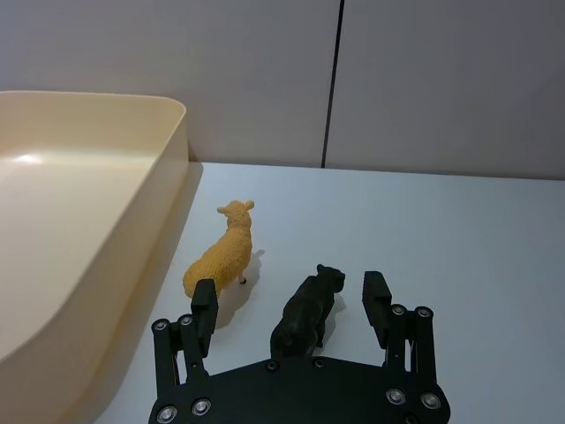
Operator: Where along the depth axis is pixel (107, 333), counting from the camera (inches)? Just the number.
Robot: 9.1
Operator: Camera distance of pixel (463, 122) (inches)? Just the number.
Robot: 16.6
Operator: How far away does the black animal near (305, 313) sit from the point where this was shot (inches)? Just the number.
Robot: 8.7
